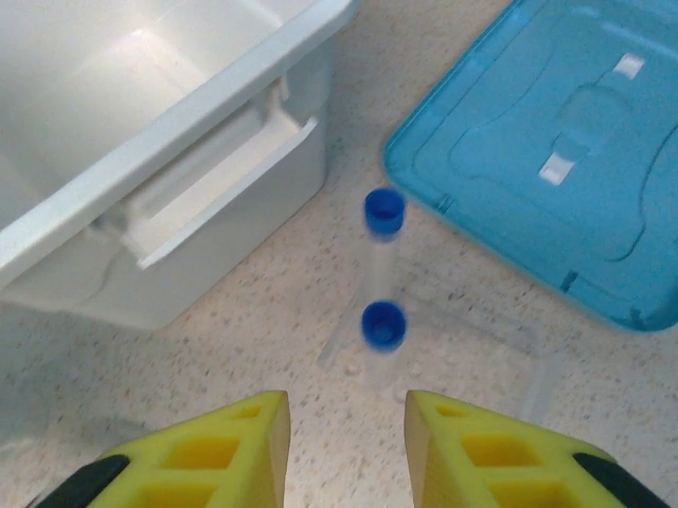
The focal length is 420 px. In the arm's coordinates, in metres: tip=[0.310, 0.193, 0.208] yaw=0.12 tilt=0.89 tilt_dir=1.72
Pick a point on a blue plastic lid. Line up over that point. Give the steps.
Blue plastic lid: pixel (385, 322)
Where the gripper would land: (357, 435)
Gap right in the image ~ 0.012 m
Gap up in the image ~ 0.030 m
Image right, in the arm's axes = (cos(yaw), sin(yaw)) = (cos(0.12), sin(0.12)) = (0.993, 0.120)
Image up, in the arm's axes = (-sin(yaw), cos(yaw)) = (-0.120, 0.993)
Move = gap right * image right + gap up * image up = 0.012 * (0.993, 0.120) + 0.030 * (-0.120, 0.993) = (0.008, 0.031) m
New position = tip + move = (0.310, 0.193) + (0.008, 0.031) = (0.318, 0.224) m
Distance to move = sqrt(0.008**2 + 0.031**2) = 0.032 m
Lined up before the move (within 0.02 m)? 0.032 >= 0.02, so no
